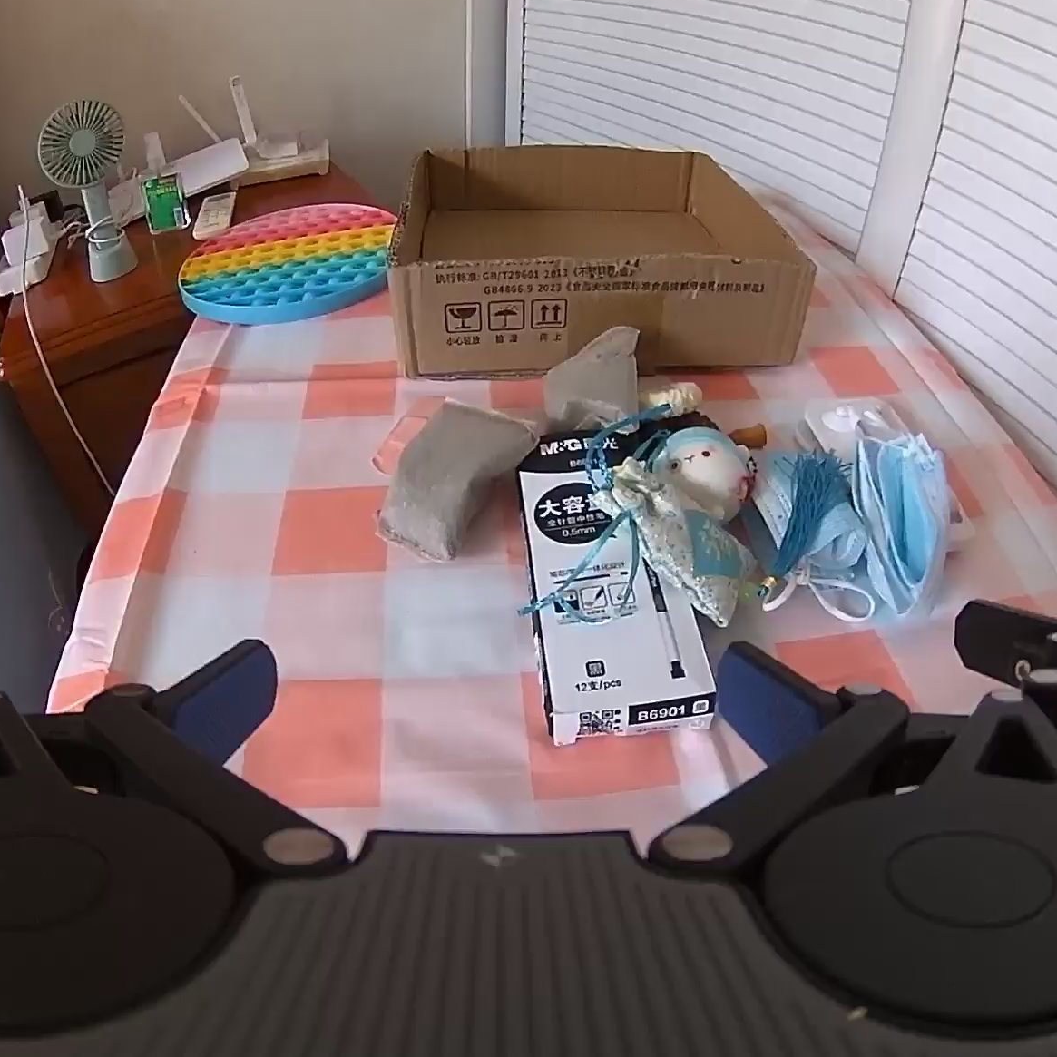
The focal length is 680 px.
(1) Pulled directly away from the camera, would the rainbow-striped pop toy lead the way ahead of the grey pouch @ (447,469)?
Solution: yes
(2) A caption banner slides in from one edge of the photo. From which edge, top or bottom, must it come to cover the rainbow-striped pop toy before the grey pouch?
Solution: top
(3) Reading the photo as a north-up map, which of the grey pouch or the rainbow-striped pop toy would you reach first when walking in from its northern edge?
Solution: the rainbow-striped pop toy
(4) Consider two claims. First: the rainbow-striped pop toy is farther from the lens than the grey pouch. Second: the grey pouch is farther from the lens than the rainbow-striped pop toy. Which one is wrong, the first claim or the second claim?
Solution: the second claim
